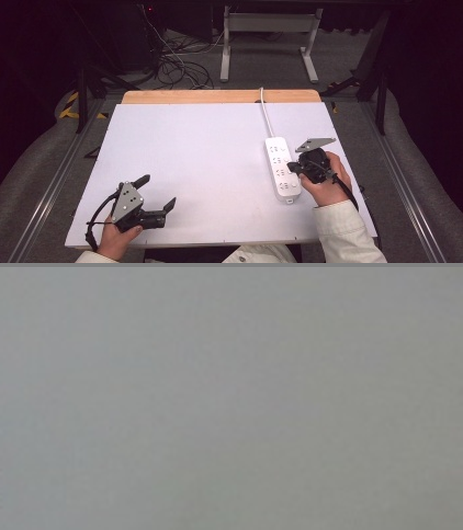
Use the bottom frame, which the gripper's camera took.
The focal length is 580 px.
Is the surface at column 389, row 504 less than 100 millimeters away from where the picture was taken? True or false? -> false
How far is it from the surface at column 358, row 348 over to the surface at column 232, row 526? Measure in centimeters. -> 11.5 centimeters
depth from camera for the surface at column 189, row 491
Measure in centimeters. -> 21.4 centimeters
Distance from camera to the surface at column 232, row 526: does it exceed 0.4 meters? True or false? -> false
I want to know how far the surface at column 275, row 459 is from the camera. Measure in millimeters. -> 224 millimeters
